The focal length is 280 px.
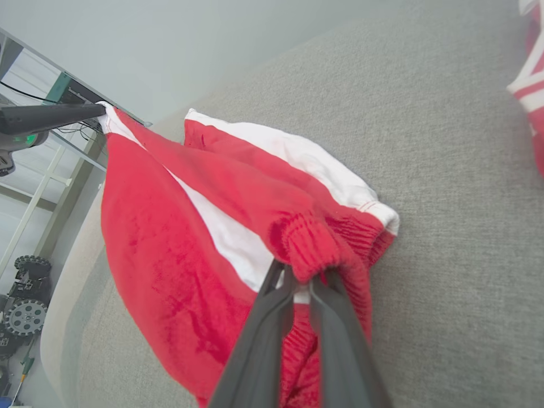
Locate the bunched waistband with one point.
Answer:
[309, 249]

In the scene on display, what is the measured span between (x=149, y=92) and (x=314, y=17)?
60.1cm

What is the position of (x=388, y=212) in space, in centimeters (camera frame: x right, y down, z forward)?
(6.0, 0.4, 13.8)

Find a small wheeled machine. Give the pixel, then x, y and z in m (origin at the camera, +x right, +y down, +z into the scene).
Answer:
(7, 310), at (-1.414, 0.571, 1.524)

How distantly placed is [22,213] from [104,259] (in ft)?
7.709

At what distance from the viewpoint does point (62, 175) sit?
229.7cm

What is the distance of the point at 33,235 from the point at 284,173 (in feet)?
8.636

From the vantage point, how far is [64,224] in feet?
7.199

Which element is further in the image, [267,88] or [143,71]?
[143,71]

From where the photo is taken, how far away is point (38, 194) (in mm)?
2185

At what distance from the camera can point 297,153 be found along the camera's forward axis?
0.195 metres

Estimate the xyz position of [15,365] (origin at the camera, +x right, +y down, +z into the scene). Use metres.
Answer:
(-1.502, 0.941, 1.626)

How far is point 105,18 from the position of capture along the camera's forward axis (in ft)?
2.388

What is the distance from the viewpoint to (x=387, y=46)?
0.219 meters

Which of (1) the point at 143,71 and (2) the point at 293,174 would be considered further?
(1) the point at 143,71

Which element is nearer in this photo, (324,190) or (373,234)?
(373,234)

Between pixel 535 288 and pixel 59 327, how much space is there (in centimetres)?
57.4

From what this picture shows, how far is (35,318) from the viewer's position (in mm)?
1558

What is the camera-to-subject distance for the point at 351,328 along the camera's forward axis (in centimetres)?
6.5
